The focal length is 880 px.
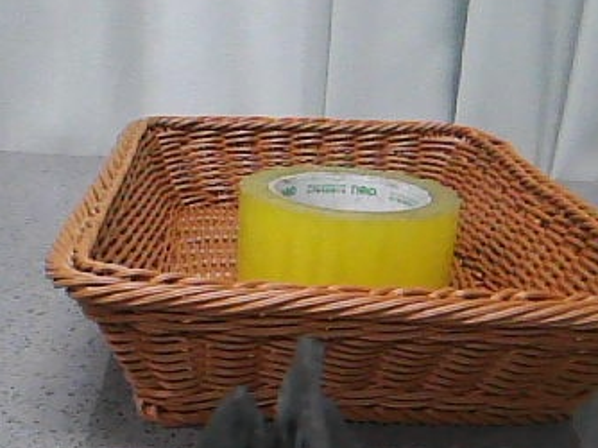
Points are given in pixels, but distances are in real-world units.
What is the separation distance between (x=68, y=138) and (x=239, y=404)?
702 mm

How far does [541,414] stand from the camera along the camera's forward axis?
347mm

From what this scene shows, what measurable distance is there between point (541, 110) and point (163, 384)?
0.563 m

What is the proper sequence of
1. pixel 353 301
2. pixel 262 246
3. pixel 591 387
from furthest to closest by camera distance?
1. pixel 262 246
2. pixel 591 387
3. pixel 353 301

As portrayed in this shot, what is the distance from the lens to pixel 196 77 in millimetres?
769

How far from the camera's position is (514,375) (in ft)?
1.056

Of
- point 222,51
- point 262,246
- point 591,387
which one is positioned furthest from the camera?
point 222,51

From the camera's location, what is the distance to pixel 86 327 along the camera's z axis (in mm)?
417

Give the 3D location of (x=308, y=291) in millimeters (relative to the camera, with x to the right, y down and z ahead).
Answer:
(3, 22, 289)

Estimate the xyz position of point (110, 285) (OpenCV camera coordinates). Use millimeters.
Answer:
(-61, 20, 284)

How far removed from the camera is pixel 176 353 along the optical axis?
307mm

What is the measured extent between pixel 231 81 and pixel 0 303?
38.0cm

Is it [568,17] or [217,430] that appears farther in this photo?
[568,17]

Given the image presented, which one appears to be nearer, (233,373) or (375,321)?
(375,321)

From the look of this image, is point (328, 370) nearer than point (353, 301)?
No

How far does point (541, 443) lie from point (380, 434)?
0.205 ft

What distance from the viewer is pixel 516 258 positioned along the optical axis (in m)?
0.459

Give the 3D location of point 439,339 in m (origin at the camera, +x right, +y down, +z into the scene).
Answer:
(0.048, 0.040, 0.301)

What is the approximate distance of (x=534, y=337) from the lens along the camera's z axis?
30.4cm

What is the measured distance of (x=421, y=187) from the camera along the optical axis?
45.8 centimetres

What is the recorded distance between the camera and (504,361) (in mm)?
315

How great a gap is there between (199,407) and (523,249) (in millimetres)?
211

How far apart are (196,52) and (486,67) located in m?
0.251
